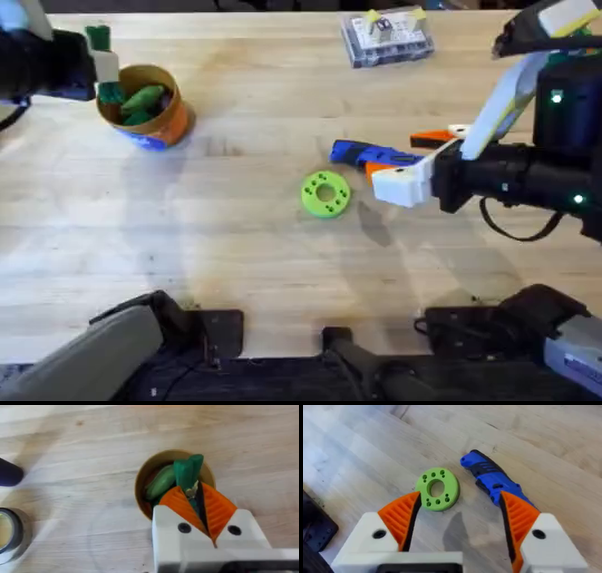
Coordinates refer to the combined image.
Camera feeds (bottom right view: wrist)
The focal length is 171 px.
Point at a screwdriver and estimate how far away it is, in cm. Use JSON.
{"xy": [494, 481], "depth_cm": 27.5}
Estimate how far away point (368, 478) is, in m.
0.395
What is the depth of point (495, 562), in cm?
29.7
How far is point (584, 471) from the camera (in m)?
0.298
